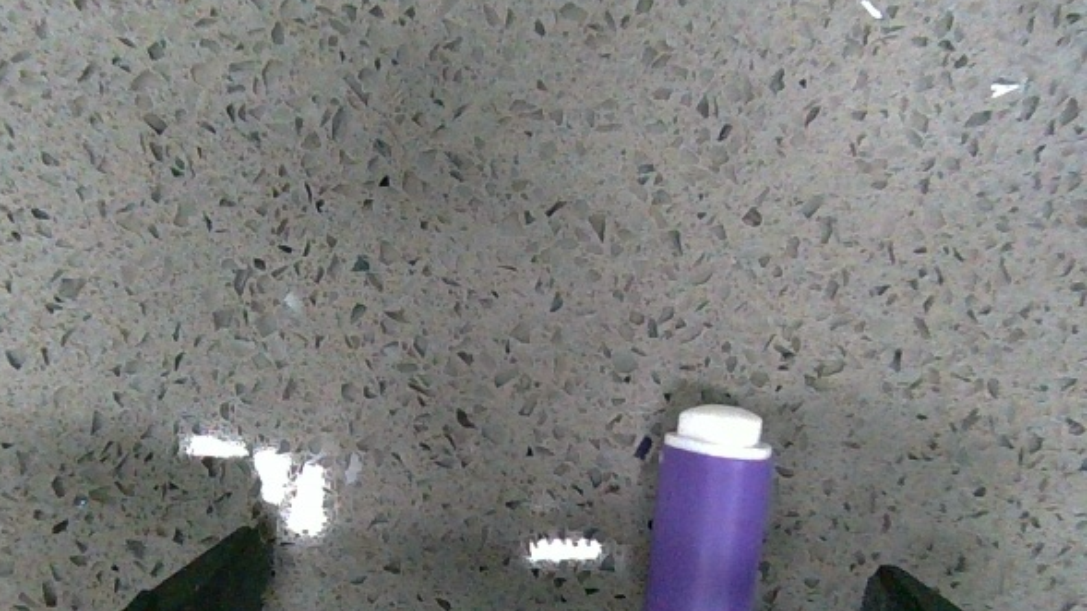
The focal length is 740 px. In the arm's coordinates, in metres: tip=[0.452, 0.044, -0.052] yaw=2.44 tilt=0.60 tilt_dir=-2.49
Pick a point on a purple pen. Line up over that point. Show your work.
Purple pen: at (715, 464)
Where the gripper would land: (558, 564)
Gap right in the image ≈ 0.018 m
Gap up in the image ≈ 0.014 m
Image right, in the arm's axes = (cos(yaw), sin(yaw)) = (cos(2.44), sin(2.44)) = (-0.764, 0.645)
Image up, in the arm's axes = (-sin(yaw), cos(yaw)) = (-0.645, -0.764)
Move = gap right × image right + gap up × image up = 0.018 × (-0.764, 0.645) + 0.014 × (-0.645, -0.764) = (-0.023, 0.001) m
Target = tip + move = (0.452, 0.044) + (-0.023, 0.001) = (0.429, 0.045) m
Distance to move = √((-0.023)² + 0.001²) = 0.023 m
Already lined up (within 0.02 m)? 0.023 ≥ 0.02, so no
